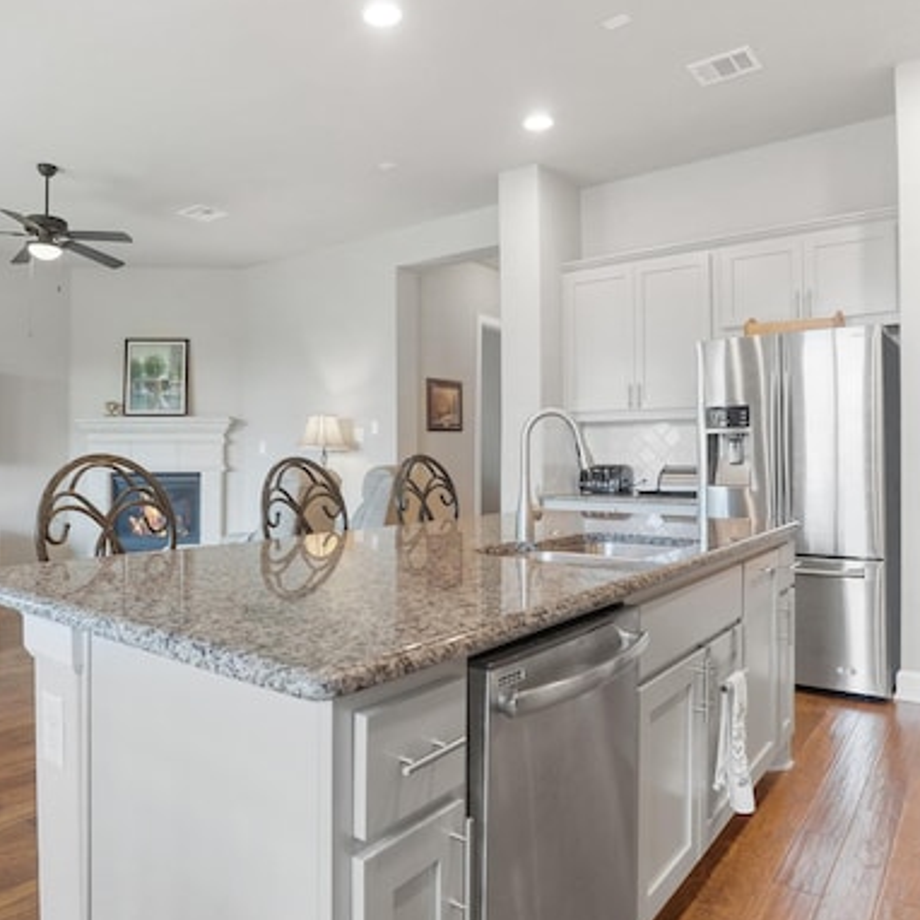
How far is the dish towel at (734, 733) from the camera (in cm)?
190.6
